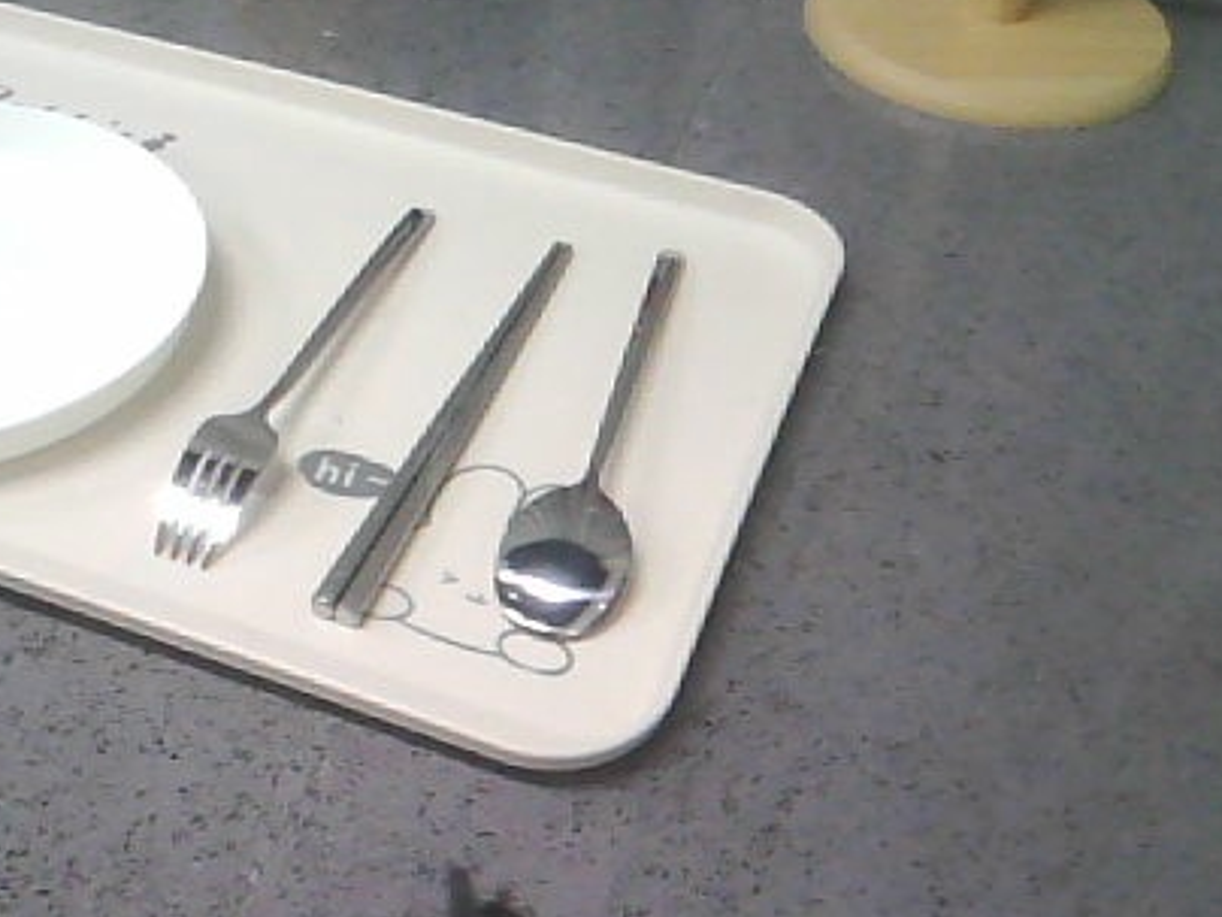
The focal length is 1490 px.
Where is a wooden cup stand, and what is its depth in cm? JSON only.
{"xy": [990, 28], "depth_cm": 61.6}
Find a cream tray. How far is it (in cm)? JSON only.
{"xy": [297, 164], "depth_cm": 54.7}
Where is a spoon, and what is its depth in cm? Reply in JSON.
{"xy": [567, 558], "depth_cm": 41.1}
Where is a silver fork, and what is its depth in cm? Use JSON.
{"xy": [231, 446], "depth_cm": 42.3}
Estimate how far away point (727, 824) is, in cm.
36.3
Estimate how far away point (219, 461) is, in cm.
42.1
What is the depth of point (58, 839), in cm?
35.3
